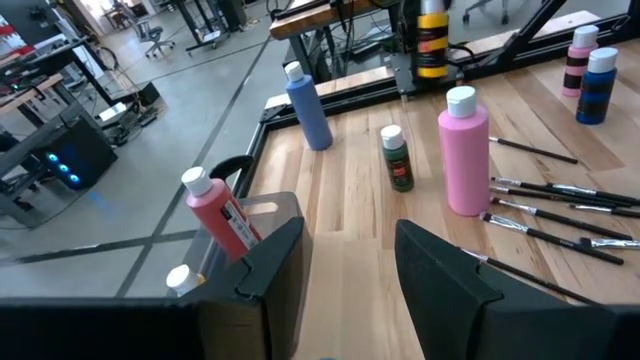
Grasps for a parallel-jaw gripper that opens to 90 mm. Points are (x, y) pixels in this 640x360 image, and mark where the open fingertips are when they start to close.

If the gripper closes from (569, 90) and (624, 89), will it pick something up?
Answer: No

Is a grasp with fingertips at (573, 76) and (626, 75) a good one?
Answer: Yes

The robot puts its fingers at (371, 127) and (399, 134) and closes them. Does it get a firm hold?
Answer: No

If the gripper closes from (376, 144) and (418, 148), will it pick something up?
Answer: Yes

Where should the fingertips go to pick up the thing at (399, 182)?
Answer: [[376, 155], [415, 145]]

